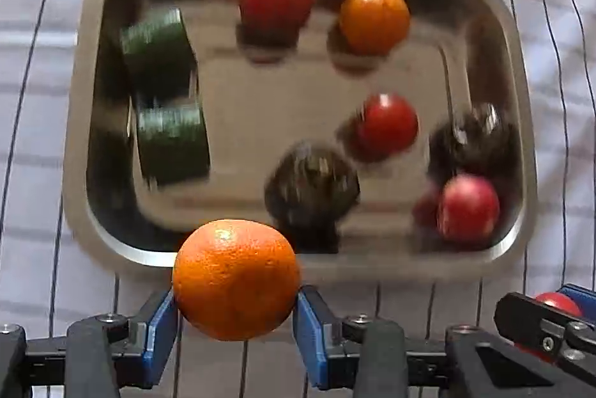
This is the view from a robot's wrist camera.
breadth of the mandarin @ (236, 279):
4.0 cm
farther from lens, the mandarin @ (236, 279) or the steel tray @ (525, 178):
the steel tray
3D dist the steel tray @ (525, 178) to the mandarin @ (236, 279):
19.9 cm
